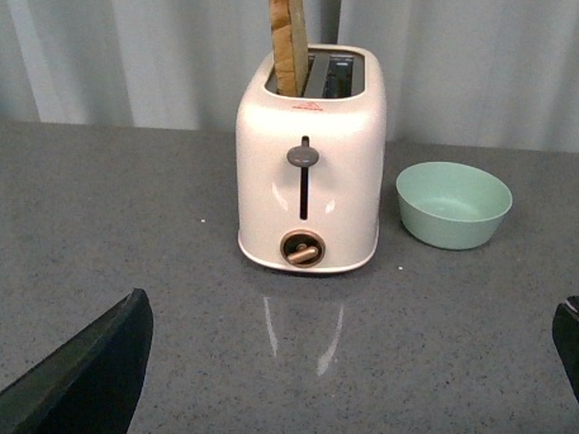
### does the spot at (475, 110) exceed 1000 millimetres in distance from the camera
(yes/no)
No

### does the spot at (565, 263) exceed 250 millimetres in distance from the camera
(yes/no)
Yes

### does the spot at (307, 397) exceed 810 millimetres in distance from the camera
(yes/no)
No

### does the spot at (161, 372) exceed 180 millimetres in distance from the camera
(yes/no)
Yes

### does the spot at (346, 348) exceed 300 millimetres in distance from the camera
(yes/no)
Yes

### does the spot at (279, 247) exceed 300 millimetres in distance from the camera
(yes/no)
Yes

